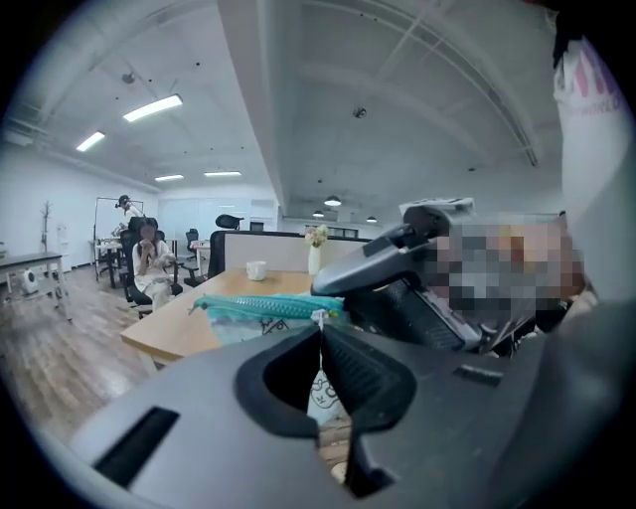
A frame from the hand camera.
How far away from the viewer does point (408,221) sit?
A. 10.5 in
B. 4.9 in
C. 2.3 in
B. 4.9 in
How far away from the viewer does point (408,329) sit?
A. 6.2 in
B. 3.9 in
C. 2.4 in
B. 3.9 in
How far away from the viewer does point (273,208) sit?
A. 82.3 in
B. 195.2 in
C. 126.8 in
B. 195.2 in
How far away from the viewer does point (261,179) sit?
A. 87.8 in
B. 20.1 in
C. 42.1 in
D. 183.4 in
D. 183.4 in
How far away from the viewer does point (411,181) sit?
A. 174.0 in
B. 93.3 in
A. 174.0 in
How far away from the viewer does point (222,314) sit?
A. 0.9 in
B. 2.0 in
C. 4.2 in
C. 4.2 in
